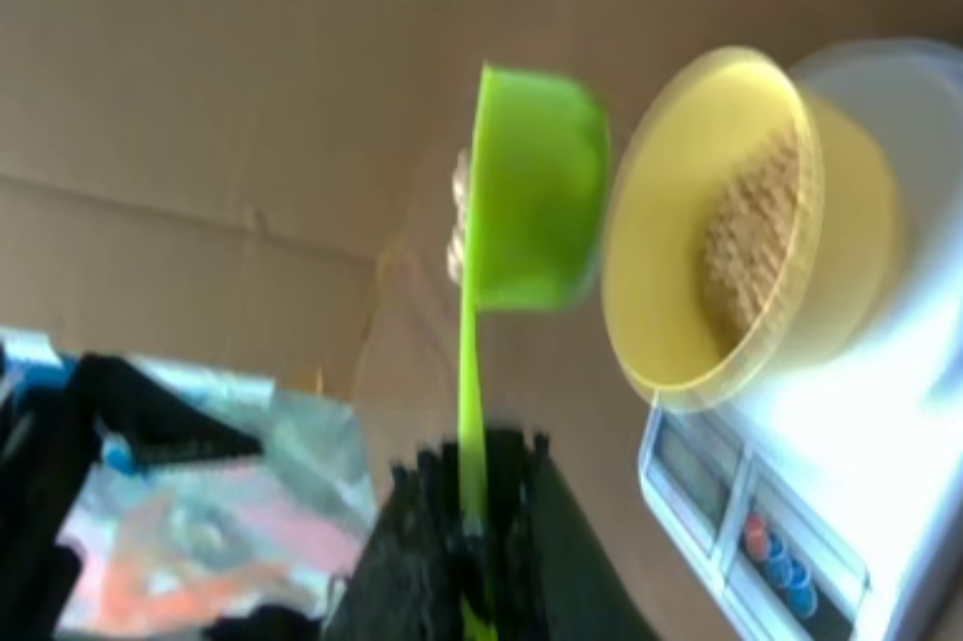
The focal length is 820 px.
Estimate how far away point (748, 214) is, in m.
0.306
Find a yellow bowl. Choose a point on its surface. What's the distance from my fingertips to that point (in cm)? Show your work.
Where the fingertips would meet: pixel (453, 534), depth ≈ 9.5 cm
Yellow bowl: pixel (727, 104), depth ≈ 30.3 cm
Forward = object depth - fingertip depth = 30.3 - 9.5 = 20.8 cm
Right of the fingertips ≈ 10.2 cm
Down from the fingertips ≈ -8.3 cm
Straight-line distance = sqrt(forward^2 + right^2 + down^2) = sqrt(20.8^2 + 10.2^2 + (-8.3)^2) = 24.6 cm
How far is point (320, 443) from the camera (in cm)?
118.0
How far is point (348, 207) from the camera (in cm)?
107.4
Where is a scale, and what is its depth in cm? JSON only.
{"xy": [823, 486], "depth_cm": 27.8}
